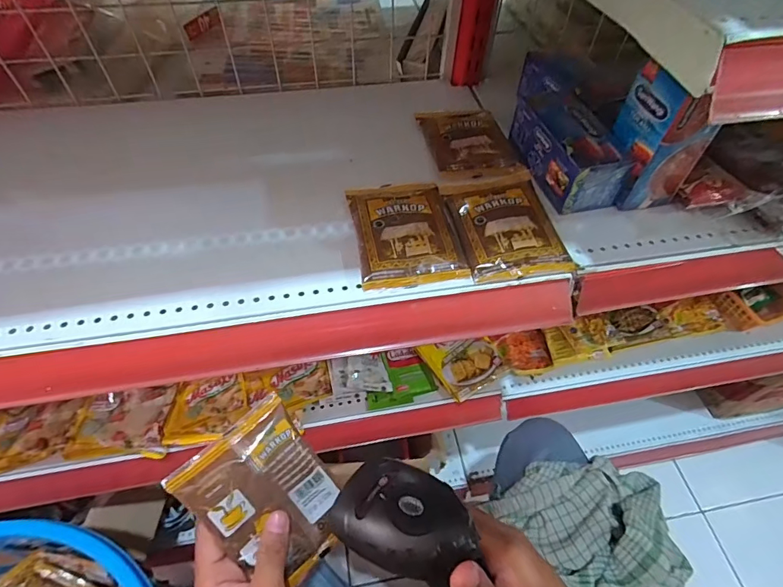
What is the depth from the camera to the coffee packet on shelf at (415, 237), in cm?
40.6
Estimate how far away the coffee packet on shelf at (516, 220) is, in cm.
41.4
